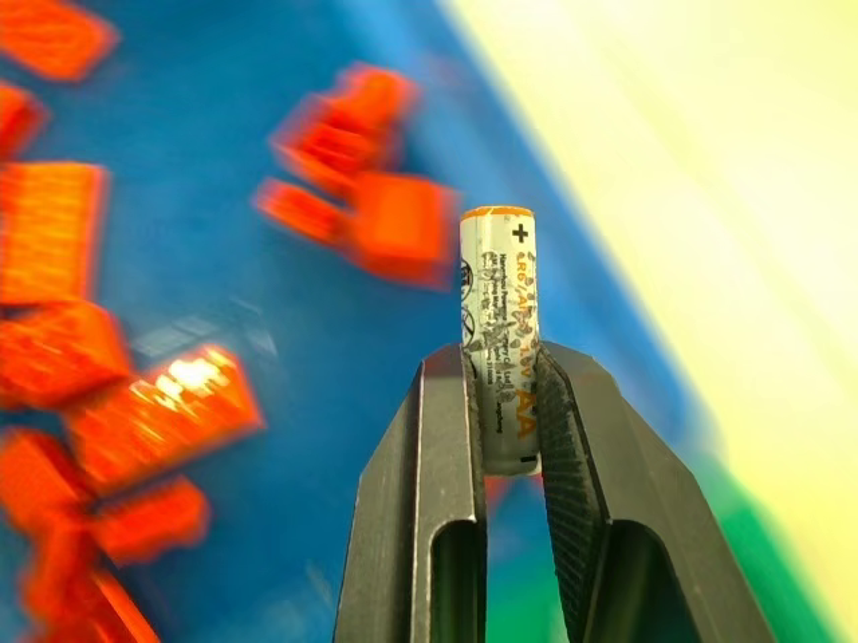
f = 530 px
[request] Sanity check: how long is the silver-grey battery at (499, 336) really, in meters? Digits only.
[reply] 0.047
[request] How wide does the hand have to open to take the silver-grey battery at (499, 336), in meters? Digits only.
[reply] 0.013
